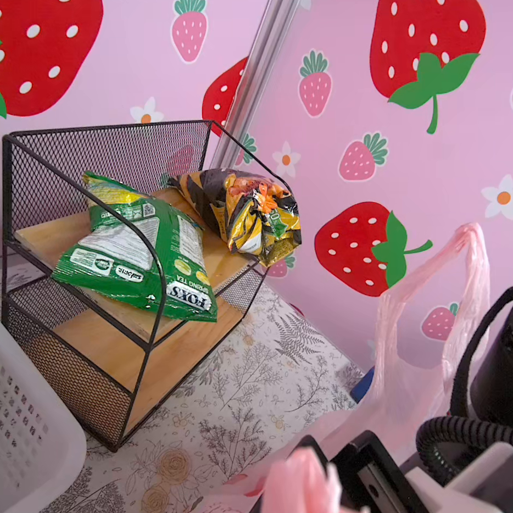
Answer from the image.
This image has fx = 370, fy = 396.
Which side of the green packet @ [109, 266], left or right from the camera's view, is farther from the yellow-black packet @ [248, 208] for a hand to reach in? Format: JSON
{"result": "left"}

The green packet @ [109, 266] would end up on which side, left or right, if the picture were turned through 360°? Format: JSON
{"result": "left"}

